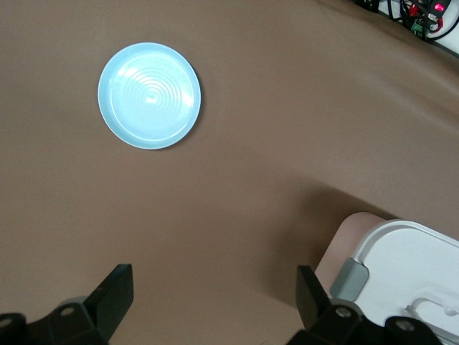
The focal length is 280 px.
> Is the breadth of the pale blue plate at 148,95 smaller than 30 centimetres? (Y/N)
Y
